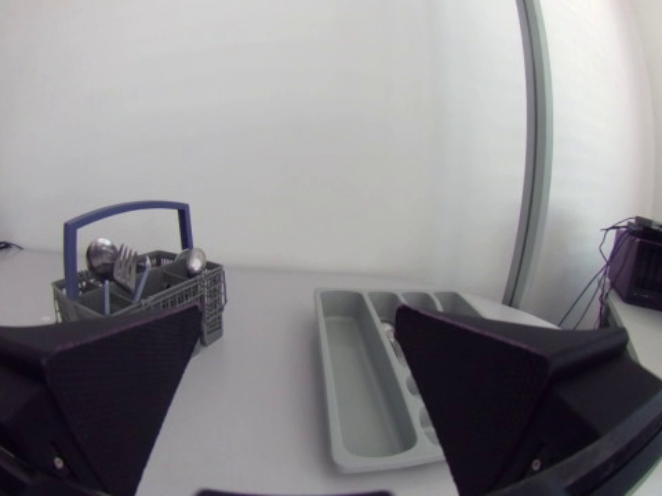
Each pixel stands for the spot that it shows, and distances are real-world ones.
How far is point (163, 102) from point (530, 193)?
928mm

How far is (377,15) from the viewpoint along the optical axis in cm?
67.2

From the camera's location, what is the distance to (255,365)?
15.98 inches

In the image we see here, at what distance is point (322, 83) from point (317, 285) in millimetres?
499

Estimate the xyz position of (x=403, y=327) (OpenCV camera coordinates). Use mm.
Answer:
(24, 26, 99)

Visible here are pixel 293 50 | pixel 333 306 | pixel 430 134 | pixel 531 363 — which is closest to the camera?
pixel 531 363

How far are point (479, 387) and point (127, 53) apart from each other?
3.199 ft

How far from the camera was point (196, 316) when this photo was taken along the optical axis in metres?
0.090

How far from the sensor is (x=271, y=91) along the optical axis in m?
0.696

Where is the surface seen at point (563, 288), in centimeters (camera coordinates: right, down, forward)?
(92.7, 17.2, 98.9)

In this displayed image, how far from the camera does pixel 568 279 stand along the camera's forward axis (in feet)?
3.226

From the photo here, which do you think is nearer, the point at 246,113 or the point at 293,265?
the point at 246,113

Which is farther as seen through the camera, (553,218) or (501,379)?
(553,218)

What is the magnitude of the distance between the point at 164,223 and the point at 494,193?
0.942 meters

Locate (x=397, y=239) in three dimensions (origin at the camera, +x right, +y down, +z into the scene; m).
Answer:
(0.181, -0.023, 0.838)

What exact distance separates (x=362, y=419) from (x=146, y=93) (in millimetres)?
856

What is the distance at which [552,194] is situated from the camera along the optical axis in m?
0.879

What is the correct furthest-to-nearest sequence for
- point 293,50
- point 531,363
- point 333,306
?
point 293,50 > point 333,306 > point 531,363

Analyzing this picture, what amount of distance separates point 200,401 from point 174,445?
77 mm

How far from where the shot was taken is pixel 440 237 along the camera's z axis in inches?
33.66

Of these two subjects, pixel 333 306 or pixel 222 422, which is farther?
pixel 333 306

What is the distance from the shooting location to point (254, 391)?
1.155 ft

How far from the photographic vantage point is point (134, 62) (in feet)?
2.011
